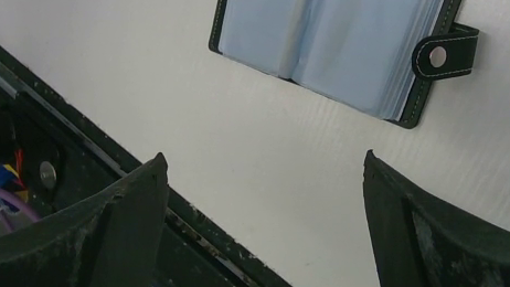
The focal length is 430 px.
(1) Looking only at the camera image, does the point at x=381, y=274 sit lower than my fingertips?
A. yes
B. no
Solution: A. yes
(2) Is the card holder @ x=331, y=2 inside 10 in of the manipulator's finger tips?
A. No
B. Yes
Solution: B. Yes
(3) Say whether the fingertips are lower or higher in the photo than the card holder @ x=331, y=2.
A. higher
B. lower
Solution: B. lower
